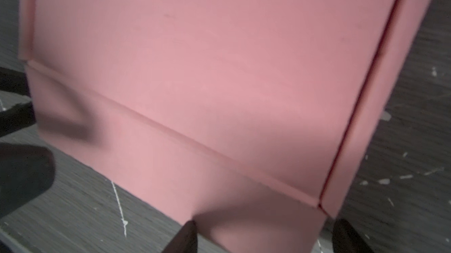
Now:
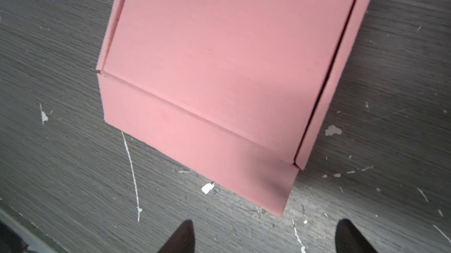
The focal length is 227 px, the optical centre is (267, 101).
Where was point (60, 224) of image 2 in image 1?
[45, 235]
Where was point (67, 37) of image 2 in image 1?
[11, 12]
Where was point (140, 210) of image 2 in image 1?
[125, 223]
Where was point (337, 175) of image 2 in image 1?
[384, 181]
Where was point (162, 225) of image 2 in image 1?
[152, 240]
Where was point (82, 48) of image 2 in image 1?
hidden
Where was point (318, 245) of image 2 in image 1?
out of view
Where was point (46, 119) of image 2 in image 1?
hidden
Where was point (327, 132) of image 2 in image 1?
hidden
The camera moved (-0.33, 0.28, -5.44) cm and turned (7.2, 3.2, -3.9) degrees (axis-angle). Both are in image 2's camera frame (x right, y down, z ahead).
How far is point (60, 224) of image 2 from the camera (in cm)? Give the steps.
Match in image 1: (45, 235)
Lens distortion: small, but non-square pixels can throw off triangulation
Depth ≈ 21.9 cm
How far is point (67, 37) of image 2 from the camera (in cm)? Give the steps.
Match in image 1: (11, 12)
Lens distortion: small
Without the rotation = (11, 12) rotated by (-7.2, -3.2, 3.9) degrees = (-1, 21)
Disparity in x = -1 - 67 = -68 px
Pixels from centre = -1 - 267 = -268 px
Depth = (focal length * move right - pixels from centre * move ahead) / disparity = (227 * (-0.33) - (-268) * (-5.44)) / (-68) = (-74.91 - 1457.92) / (-68) = -1532.83 / (-68) = 22.5 cm
